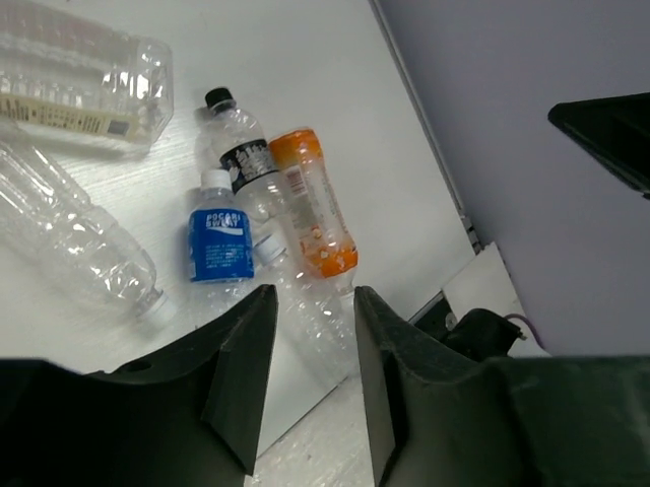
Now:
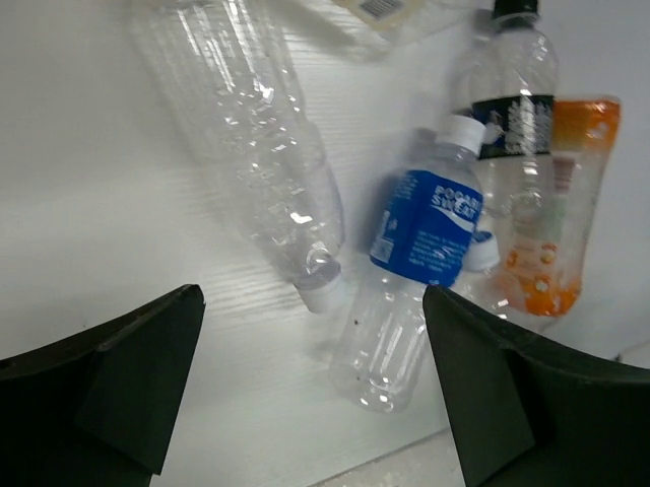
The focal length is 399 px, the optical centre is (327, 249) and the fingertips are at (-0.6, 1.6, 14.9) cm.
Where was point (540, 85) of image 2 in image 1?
[249, 136]
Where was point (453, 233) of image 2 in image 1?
[229, 239]
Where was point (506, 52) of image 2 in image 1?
[221, 125]
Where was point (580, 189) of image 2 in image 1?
[312, 185]
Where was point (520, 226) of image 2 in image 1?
[295, 224]
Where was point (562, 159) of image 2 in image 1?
[291, 173]
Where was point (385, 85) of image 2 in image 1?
[158, 171]
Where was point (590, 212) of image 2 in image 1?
[329, 196]
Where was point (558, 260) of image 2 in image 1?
[324, 233]
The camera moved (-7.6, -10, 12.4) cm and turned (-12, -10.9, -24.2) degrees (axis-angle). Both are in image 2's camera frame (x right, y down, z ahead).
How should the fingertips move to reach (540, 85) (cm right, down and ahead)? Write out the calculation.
Same point in image 1: (249, 136)
Lens distortion: small
Without the rotation = (249, 136) rotated by (12, 10.9, 24.2) degrees = (396, 34)
Disparity in x = 396 - 540 = -144 px
Pixels from centre = 396 - 327 = 69 px
Depth = (focal length * move right - pixels from centre * move ahead) / disparity = (399 * (-7.6) - 69 * 12.4) / (-144) = (-3032.4 - 855.6) / (-144) = -3888 / (-144) = 27.0 cm
Right of the camera: about 14.6 cm
Down from the camera: about -11.2 cm
From the fingertips = (right, down, depth) - fingertips = (14.6, -11.2, 27.0) - (-0.6, 1.6, 14.9) = (15.2, -12.8, 12.1) cm
Between the fingers? no
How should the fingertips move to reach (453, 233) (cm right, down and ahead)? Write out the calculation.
Same point in image 1: (229, 239)
Lens distortion: small
Without the rotation = (229, 239) rotated by (12, 10.9, 24.2) degrees = (333, 133)
Disparity in x = 333 - 453 = -120 px
Pixels from centre = 333 - 327 = 6 px
Depth = (focal length * move right - pixels from centre * move ahead) / disparity = (399 * (-7.6) - 6 * 12.4) / (-120) = (-3032.4 - 74.4) / (-120) = -3106.8 / (-120) = 25.9 cm
Right of the camera = (x - centre x) * depth / focal length = (453 - 327) * 25.9 / 399 = 8.2 cm
Down from the camera = (y - centre y) * depth / focal length = (233 - 249) * 25.9 / 399 = -1.0 cm
From the fingertips = (right, down, depth) - fingertips = (8.2, -1.0, 25.9) - (-0.6, 1.6, 14.9) = (8.8, -2.6, 11.0) cm
Between the fingers? no
